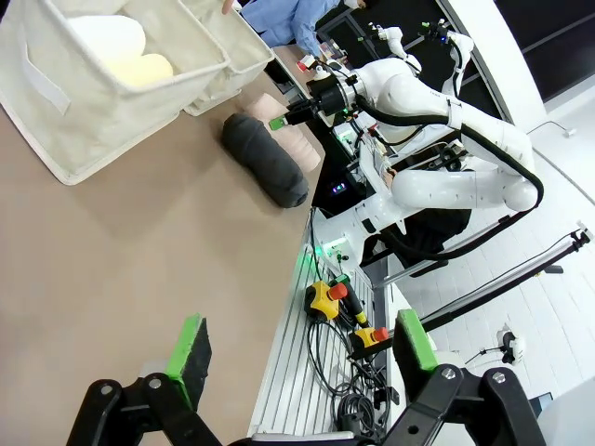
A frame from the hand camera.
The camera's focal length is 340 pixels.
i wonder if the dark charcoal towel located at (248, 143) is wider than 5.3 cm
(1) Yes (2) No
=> (1) Yes
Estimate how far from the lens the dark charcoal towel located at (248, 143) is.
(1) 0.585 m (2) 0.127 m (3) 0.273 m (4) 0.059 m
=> (1) 0.585 m
